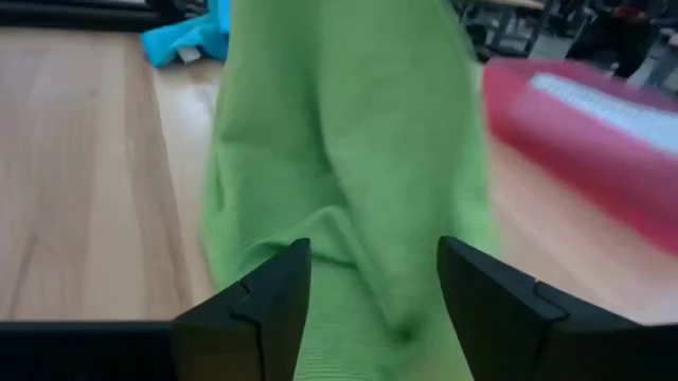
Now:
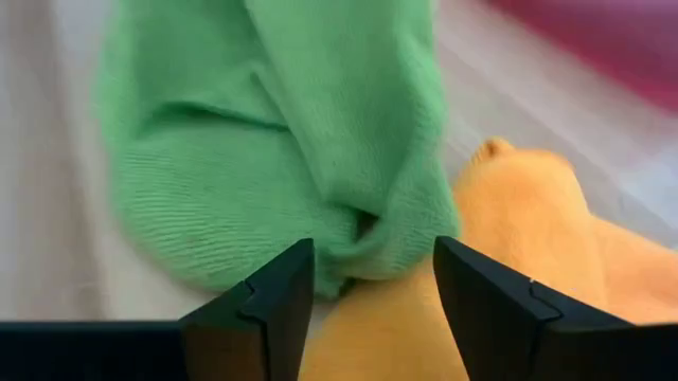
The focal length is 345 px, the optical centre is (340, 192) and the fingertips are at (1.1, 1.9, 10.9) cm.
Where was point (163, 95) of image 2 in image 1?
[259, 235]
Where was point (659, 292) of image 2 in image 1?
out of view
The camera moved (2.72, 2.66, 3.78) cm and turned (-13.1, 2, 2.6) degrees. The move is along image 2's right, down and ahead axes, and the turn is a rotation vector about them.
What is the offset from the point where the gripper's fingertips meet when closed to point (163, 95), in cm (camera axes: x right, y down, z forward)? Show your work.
Match in image 1: (259, 235)
Lens distortion: small
Without the rotation = (259, 235) rotated by (13.1, -2, -2.6) degrees = (247, 160)
Shift in x = 247 - 163 = 84 px
Pixels from centre = 247 - 340 = -93 px
Depth = (focal length * move right - pixels from centre * move ahead) / shift = (345 * 2.72 - (-93) * 3.78) / 84 = (938.4 - (-351.54)) / 84 = 1289.94 / 84 = 15.4 cm
Right of the camera = (x - centre x) * depth / focal length = (163 - 340) * 15.4 / 345 = -7.9 cm
Down from the camera = (y - centre y) * depth / focal length = (95 - 192) * 15.4 / 345 = -4.3 cm
From the fingertips = (right, down, depth) - fingertips = (-7.9, -4.3, 15.4) - (1.1, 1.9, 10.9) = (-9.0, -6.2, 4.5) cm
Between the fingers? no
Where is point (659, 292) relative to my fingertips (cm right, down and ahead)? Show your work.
Match in image 1: out of view, so can't triangulate
Depth by eye: about 13.4 cm
Right of the camera: about 12.6 cm
Down from the camera: about 3.9 cm
From the fingertips = (right, down, depth) - fingertips = (12.6, 3.9, 13.4) - (1.1, 1.9, 10.9) = (11.5, 2.0, 2.5) cm
Between the fingers? no
